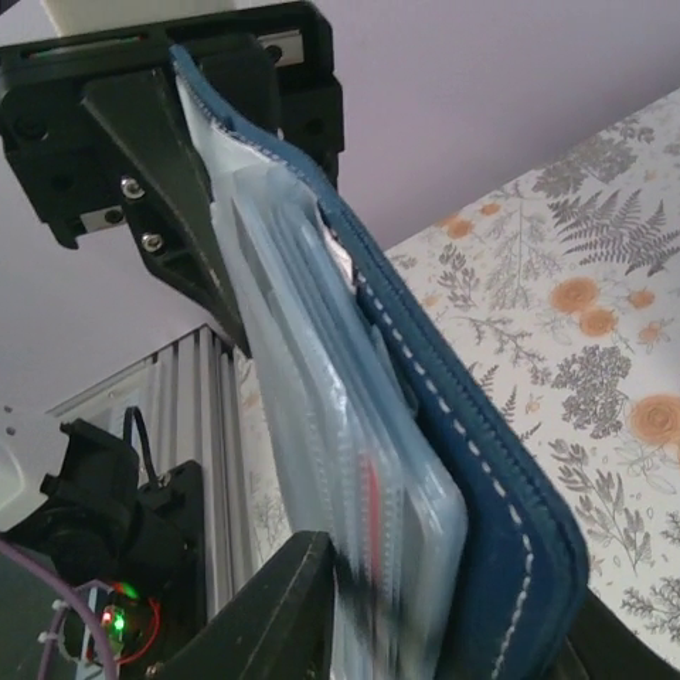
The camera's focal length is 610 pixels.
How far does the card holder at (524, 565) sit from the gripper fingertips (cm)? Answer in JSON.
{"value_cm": 4.1}
